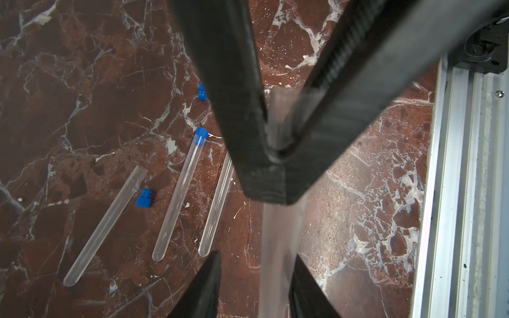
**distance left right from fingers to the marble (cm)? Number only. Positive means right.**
-21.5

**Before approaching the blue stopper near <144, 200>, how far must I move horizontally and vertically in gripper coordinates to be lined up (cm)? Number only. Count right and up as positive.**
[-13.5, -5.5]

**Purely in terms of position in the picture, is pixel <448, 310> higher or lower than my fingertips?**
lower

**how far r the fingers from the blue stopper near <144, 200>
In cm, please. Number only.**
18.3

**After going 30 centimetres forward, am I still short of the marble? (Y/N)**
N

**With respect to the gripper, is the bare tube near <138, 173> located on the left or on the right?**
left

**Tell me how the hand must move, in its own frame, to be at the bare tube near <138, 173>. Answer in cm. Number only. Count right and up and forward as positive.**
[-14.7, -3.2, 13.2]

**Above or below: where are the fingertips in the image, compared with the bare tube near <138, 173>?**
below

